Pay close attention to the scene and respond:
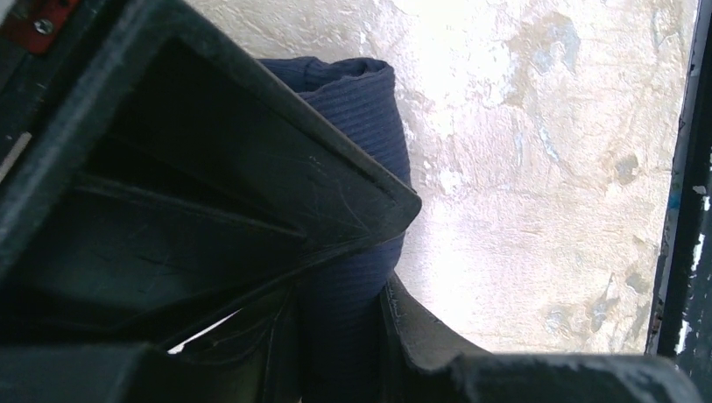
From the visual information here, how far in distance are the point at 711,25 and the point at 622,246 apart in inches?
3.85

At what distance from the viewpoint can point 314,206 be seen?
86mm

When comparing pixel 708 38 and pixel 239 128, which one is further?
pixel 708 38

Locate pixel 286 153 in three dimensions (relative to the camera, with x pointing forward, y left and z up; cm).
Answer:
(7.3, 1.3, 0.9)

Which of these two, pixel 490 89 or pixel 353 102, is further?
pixel 490 89

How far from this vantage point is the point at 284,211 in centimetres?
8.1

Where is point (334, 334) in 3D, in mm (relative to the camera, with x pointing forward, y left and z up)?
(109, 6, -38)

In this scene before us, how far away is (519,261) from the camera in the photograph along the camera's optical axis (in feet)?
0.545

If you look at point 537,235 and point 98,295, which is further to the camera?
point 537,235

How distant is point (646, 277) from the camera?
0.177 m

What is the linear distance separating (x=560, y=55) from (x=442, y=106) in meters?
0.052

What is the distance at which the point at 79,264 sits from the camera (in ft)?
0.199

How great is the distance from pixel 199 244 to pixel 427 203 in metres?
0.101

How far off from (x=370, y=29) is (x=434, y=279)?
0.103 m

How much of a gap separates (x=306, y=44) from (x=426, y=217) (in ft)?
0.264

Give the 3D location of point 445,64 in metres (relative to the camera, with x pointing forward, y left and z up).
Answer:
(0.143, -0.034, 0.052)

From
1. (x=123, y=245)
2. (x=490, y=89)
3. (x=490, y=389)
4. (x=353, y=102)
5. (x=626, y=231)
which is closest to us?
(x=490, y=389)

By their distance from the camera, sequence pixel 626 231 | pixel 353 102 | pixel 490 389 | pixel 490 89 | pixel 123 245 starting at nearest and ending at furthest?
pixel 490 389, pixel 123 245, pixel 353 102, pixel 490 89, pixel 626 231

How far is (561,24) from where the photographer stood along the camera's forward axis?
145 millimetres

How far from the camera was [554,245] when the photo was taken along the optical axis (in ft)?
0.547

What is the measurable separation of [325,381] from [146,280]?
65 mm

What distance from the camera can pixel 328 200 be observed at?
0.088 meters

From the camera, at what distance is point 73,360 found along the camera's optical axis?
33 millimetres
